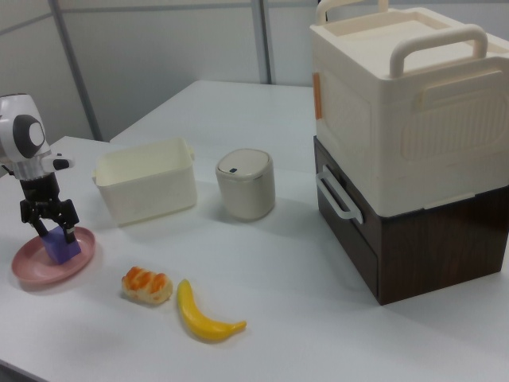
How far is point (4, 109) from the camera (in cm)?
97.7
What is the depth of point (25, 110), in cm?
100.5
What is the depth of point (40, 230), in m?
1.163
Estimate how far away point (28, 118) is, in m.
0.979
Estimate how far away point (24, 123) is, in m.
0.956
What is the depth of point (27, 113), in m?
1.008
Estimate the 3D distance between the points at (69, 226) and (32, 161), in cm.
16.6
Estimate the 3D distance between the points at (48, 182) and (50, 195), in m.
0.029
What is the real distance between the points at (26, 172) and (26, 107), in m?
0.139
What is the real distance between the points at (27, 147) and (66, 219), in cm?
20.4
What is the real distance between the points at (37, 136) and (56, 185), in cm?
15.1
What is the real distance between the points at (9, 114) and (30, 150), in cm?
8.2
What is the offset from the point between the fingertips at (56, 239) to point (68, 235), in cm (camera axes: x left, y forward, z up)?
-4.2, -3.4, 1.3
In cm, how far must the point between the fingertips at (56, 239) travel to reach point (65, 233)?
5.6
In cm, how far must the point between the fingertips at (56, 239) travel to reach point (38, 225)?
5.7
